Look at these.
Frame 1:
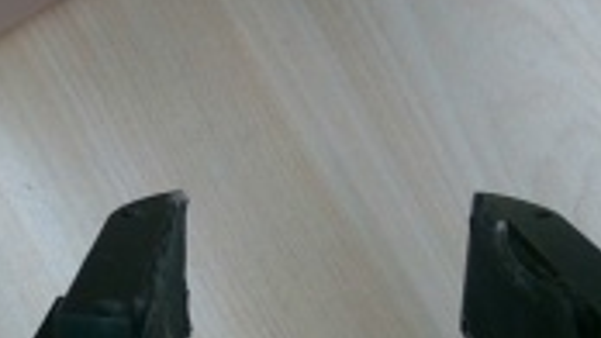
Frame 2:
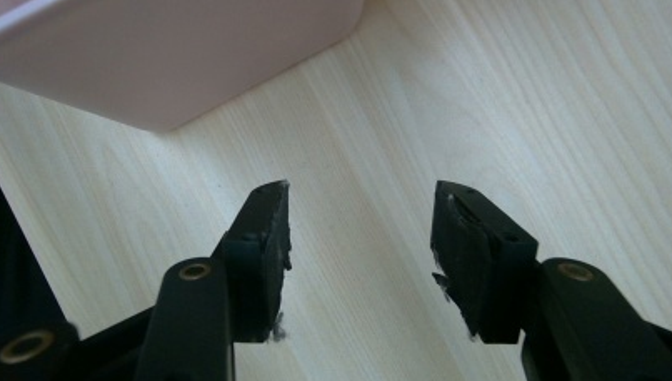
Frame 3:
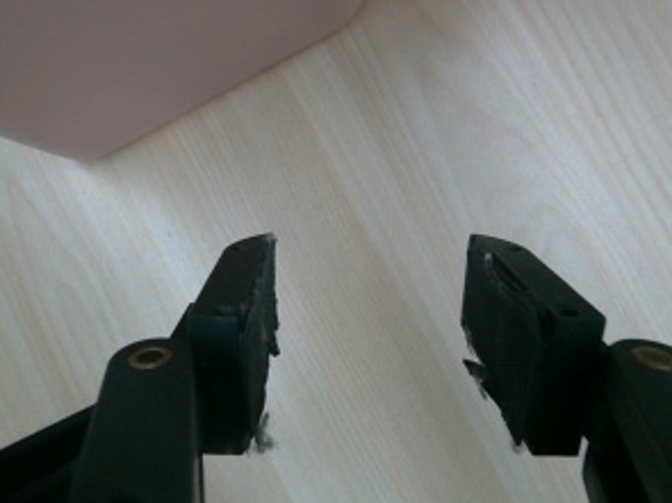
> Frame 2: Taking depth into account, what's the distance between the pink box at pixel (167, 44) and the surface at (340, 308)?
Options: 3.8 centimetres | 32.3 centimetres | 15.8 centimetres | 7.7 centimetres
15.8 centimetres
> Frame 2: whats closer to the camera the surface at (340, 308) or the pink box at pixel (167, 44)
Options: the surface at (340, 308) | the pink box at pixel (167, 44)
the pink box at pixel (167, 44)
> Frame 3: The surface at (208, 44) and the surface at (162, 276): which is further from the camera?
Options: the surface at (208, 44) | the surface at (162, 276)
the surface at (162, 276)
